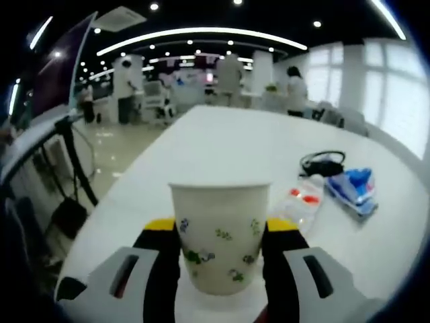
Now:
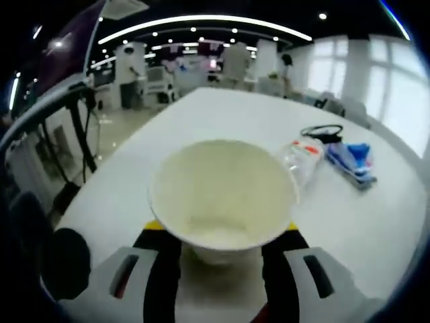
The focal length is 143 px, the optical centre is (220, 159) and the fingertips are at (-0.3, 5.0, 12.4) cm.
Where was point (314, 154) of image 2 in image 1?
[315, 202]
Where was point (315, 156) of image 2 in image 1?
[317, 205]
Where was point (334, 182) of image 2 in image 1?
[334, 219]
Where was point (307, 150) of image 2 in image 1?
[309, 200]
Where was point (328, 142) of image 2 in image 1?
[329, 175]
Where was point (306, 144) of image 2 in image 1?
[306, 192]
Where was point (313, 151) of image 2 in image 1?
[313, 200]
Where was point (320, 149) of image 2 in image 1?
[320, 191]
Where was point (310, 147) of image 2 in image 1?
[310, 195]
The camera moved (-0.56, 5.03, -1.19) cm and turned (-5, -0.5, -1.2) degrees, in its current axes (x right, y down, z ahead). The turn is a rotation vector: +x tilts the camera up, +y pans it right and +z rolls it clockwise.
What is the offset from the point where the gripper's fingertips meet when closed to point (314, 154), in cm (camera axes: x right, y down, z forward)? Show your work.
Match in image 1: (315, 202)
Lens distortion: too large to triangulate
Estimated depth ≈ 15.4 cm
Right of the camera ≈ 12.1 cm
Down from the camera ≈ -0.6 cm
Offset = (right, down, depth) - fingertips = (12.1, -0.6, 15.4) - (-0.3, 5.0, 12.4) = (12.4, -5.6, 3.0) cm
Between the fingers? no
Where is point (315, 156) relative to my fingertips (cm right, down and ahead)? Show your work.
Match in image 1: (317, 205)
Lens distortion: too large to triangulate
Estimated depth ≈ 15.3 cm
Right of the camera ≈ 12.1 cm
Down from the camera ≈ -0.3 cm
Offset = (right, down, depth) - fingertips = (12.1, -0.3, 15.3) - (-0.3, 5.0, 12.4) = (12.4, -5.3, 2.9) cm
Between the fingers? no
